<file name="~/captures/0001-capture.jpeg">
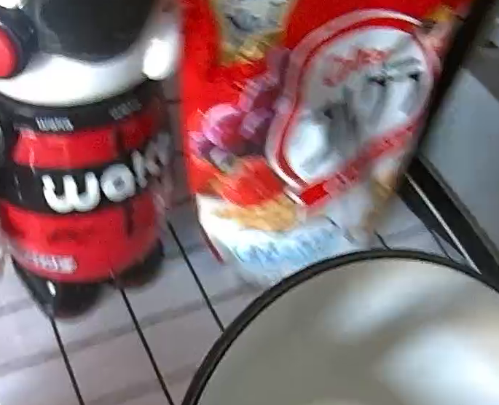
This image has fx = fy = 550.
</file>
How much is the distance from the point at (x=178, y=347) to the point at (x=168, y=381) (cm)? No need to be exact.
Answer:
2
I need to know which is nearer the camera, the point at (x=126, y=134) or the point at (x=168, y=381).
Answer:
point at (x=126, y=134)
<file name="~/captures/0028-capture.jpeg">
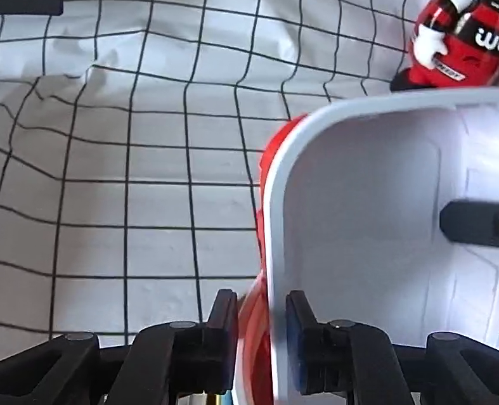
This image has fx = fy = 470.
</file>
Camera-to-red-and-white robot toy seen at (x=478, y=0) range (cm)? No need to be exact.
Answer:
36
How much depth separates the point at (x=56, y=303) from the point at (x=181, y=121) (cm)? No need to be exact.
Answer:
12
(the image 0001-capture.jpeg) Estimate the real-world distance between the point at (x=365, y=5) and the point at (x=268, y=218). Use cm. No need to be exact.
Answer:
12
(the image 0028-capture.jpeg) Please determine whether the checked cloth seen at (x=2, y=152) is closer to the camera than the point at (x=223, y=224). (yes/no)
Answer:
yes
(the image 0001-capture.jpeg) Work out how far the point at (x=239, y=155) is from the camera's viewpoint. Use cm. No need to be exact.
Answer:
24
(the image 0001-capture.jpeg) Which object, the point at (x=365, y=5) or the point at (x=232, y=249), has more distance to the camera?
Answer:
point at (x=232, y=249)
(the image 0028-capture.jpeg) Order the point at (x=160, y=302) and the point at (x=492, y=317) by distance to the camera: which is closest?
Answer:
point at (x=492, y=317)
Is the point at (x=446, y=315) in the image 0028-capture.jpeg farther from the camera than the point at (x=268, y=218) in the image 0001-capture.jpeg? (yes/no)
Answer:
no
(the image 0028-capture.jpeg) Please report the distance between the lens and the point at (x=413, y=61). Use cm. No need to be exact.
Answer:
45
